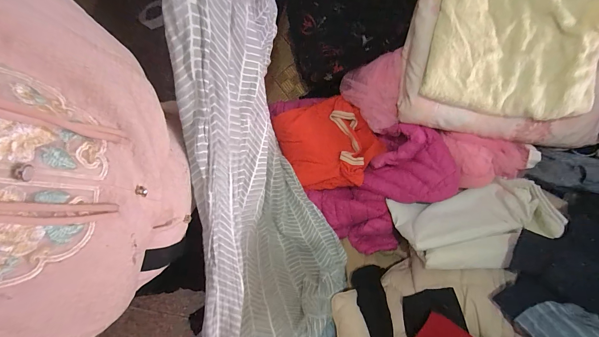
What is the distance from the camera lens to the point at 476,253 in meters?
0.572

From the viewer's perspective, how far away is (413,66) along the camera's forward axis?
664 millimetres

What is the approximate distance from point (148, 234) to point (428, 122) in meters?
0.635

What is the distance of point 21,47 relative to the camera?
0.196m

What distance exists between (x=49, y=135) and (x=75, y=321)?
0.142m

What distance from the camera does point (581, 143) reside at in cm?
66.3

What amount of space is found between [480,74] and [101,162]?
69.9 centimetres

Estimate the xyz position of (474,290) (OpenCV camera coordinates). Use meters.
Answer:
(0.338, 0.237, 0.548)

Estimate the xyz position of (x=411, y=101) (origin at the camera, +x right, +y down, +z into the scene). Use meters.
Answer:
(0.263, -0.157, 0.678)

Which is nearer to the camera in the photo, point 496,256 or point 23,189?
point 23,189

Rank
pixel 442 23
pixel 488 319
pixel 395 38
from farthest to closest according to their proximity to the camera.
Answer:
pixel 395 38
pixel 442 23
pixel 488 319

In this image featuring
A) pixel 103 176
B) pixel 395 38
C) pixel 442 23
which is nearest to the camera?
pixel 103 176

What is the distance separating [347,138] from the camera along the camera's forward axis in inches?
30.95

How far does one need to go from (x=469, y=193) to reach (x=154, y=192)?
682 mm

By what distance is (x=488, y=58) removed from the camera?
61.4cm

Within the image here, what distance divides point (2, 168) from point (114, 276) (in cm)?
11.5

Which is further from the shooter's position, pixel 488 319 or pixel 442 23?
pixel 442 23

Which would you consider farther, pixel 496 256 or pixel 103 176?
pixel 496 256

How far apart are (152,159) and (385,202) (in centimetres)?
58.6

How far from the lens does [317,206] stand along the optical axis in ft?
2.471

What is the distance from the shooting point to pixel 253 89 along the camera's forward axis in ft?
1.732

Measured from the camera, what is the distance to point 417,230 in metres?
0.648

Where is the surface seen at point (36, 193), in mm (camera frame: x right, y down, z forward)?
(-173, 16, 195)
